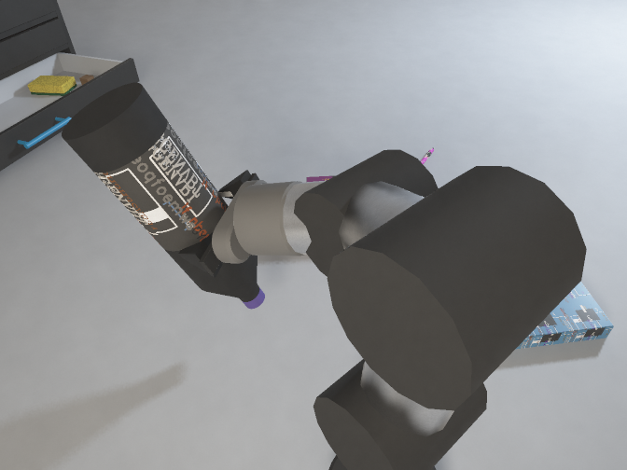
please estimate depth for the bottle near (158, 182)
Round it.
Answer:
Its depth is about 46 cm.
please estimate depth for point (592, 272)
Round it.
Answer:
Its depth is about 75 cm.
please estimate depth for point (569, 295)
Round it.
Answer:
Its depth is about 68 cm.
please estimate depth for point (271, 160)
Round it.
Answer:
Its depth is about 102 cm.
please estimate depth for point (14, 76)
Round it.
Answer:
Its depth is about 124 cm.
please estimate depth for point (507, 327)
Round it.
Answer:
Its depth is about 21 cm.
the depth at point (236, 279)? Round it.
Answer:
It's about 56 cm away.
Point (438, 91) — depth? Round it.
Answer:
Around 125 cm.
